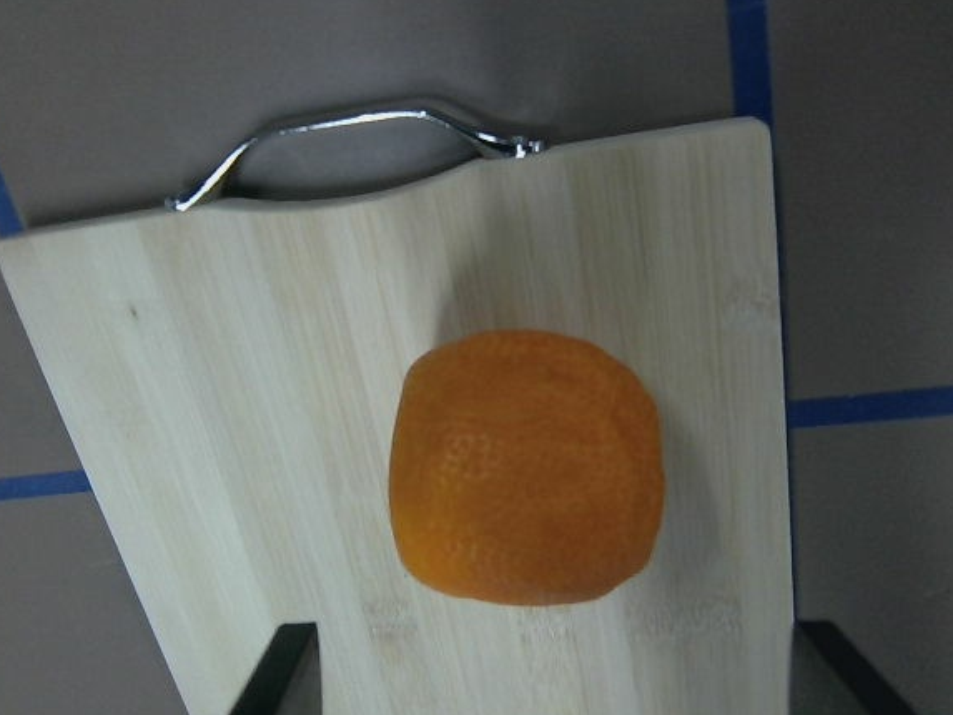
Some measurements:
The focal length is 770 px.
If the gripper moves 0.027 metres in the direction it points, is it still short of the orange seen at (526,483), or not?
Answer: No.
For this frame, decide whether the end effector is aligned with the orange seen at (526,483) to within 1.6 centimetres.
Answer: No.
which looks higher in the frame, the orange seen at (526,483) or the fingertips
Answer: The orange seen at (526,483).
